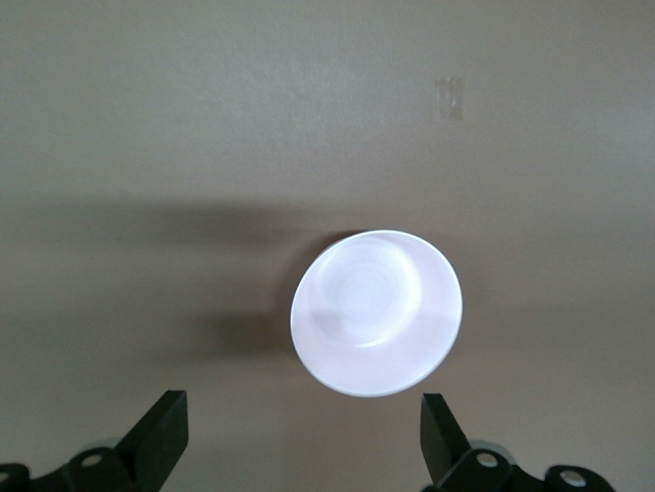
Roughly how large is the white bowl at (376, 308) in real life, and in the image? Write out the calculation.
Real size ≈ 12.8 cm
Opposite edges: (291, 313), (461, 313)
Size in the image = 461 - 291 = 170 px
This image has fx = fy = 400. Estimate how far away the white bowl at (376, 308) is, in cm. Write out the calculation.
Depth = focal length × real size / size in the image = 400 × 12.8 / 170 = 30.1 cm
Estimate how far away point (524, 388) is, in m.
0.366
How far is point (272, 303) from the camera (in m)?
0.305
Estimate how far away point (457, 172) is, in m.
0.304
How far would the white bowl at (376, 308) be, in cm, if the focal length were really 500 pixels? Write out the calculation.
Depth = focal length × real size / size in the image = 500 × 12.8 / 170 = 37.6 cm
